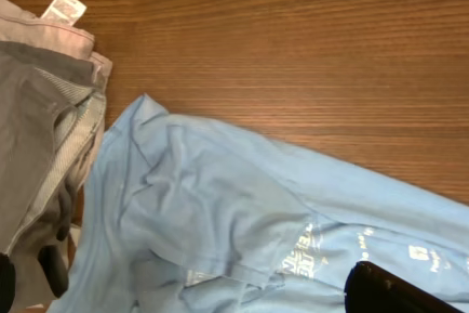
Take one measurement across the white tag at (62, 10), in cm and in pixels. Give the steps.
Actual span ≈ 3.8 cm
Opposite edges: (51, 2), (76, 21)
Span in pixels = sqrt((76 - 51)^2 + (21 - 2)^2) = 31 px
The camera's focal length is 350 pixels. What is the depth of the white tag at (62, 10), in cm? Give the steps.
Distance = focal length * actual span / span in pixels = 350 * 3.8 / 31 = 42.9 cm
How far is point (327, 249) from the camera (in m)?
0.371
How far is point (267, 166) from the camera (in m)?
0.379
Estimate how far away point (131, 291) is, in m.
0.367
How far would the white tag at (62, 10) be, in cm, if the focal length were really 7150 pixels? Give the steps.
Distance = focal length * actual span / span in pixels = 7150 * 3.8 / 31 = 876.5 cm
